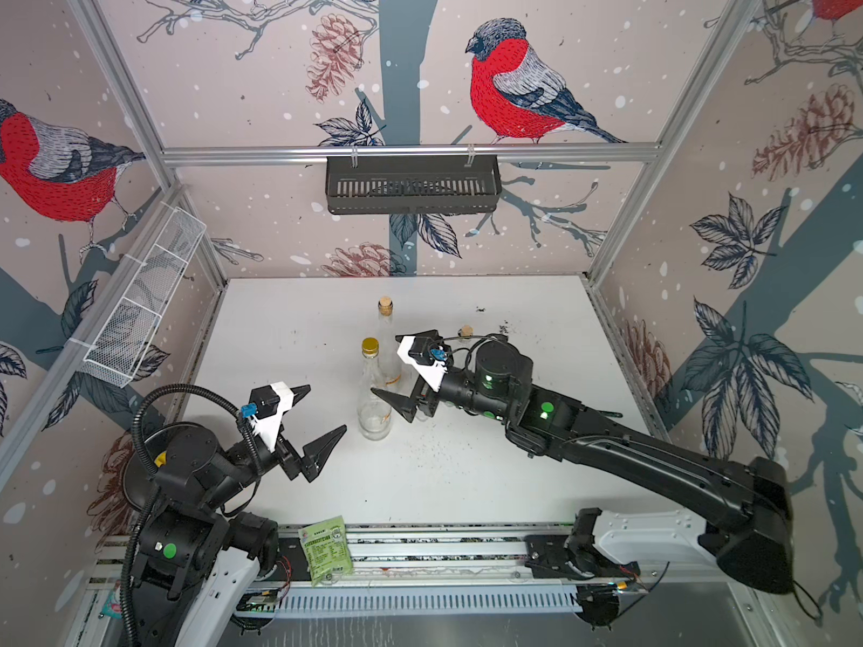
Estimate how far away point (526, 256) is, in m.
1.218
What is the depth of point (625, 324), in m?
1.105
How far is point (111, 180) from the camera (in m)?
0.814
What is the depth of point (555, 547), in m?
0.750
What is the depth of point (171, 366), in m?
1.022
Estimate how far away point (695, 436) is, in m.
0.860
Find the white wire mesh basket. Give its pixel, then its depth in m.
(112, 359), 0.728 m
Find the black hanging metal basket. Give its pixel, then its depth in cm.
(355, 185), 95.2 cm
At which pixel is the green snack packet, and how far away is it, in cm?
(326, 548), 74.8 cm
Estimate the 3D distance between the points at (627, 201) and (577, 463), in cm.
84.4
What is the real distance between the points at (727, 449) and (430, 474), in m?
0.585
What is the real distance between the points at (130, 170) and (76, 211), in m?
0.187
